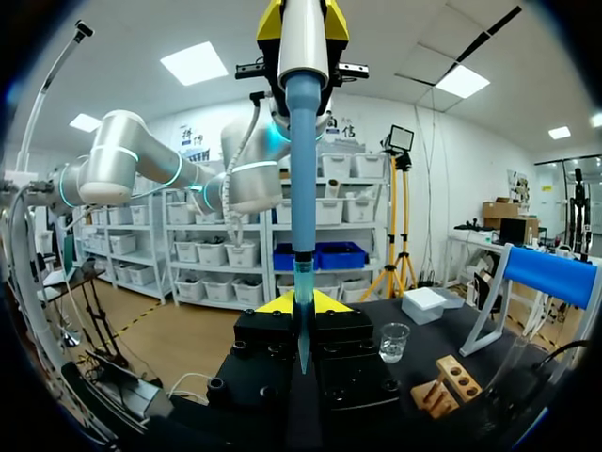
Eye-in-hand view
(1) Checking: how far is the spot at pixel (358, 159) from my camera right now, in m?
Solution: Maybe 1.753 m.
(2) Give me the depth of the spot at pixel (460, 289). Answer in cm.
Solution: Around 194.8 cm.
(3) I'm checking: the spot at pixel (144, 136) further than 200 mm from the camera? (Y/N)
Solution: Y
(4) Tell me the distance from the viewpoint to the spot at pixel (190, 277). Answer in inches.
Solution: Its depth is about 82.9 in.
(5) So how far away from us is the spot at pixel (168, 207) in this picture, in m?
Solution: It's roughly 1.787 m from the lens.
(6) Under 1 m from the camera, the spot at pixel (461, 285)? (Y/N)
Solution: N
